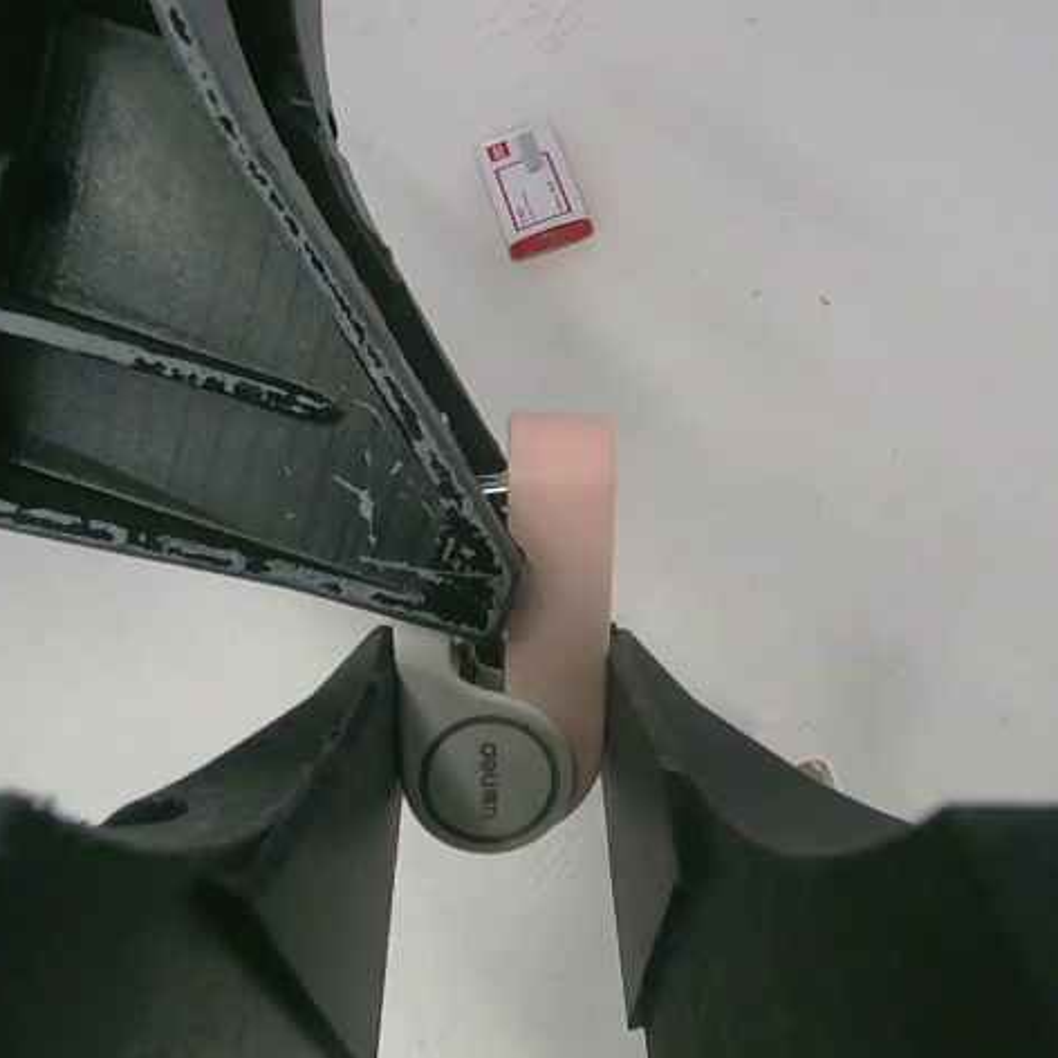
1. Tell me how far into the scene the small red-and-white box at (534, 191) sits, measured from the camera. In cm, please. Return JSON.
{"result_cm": 39.9}
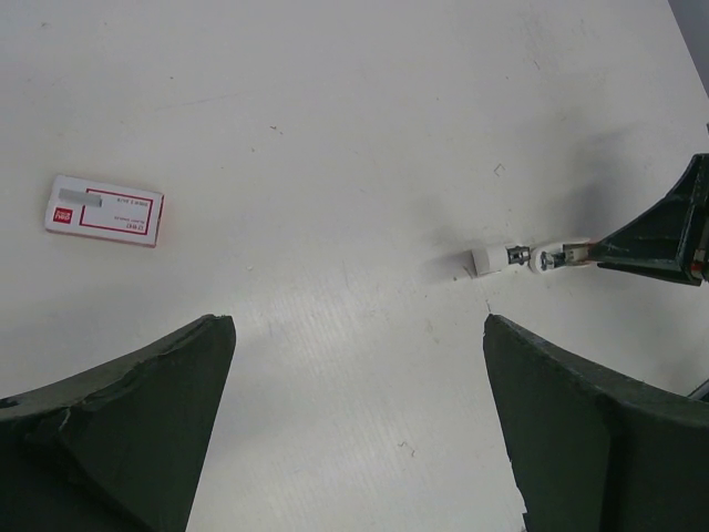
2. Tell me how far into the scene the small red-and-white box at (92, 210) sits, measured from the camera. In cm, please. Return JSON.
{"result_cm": 29.4}
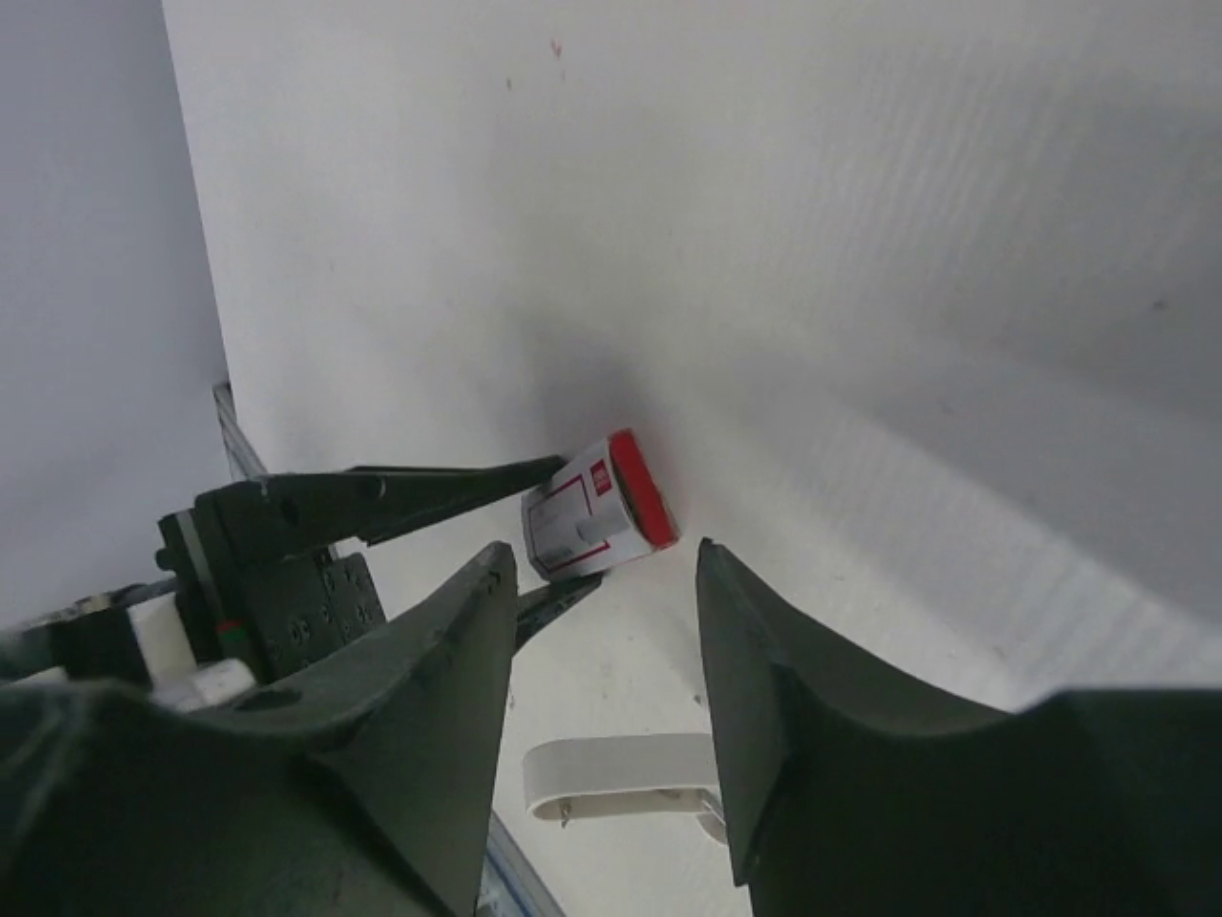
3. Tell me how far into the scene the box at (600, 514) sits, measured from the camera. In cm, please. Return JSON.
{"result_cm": 23.6}
